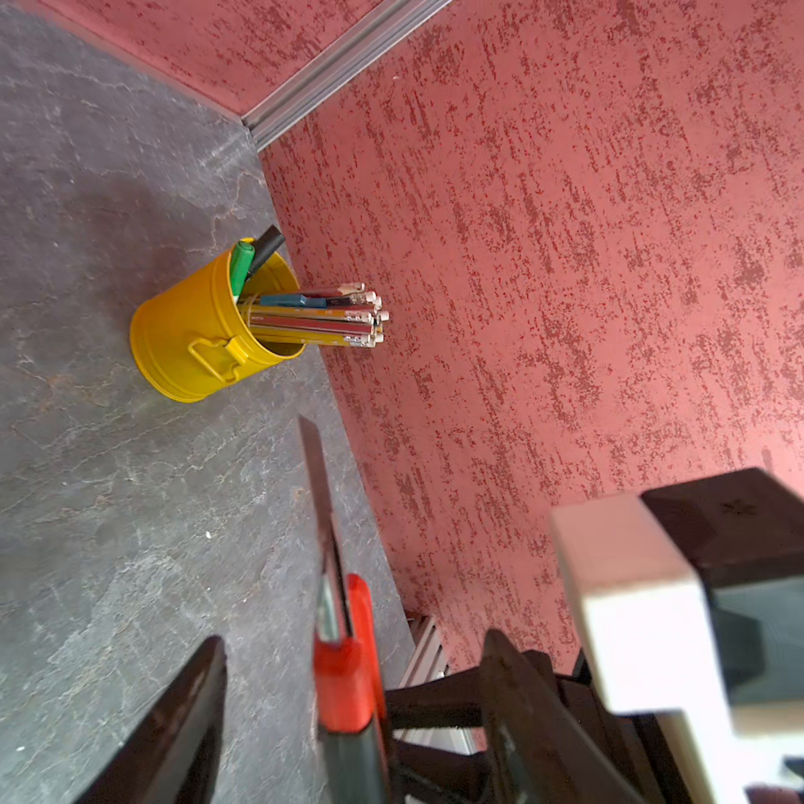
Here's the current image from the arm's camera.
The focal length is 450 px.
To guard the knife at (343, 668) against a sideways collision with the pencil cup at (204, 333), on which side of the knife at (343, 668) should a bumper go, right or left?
left
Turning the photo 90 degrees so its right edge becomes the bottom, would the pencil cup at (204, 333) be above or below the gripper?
above
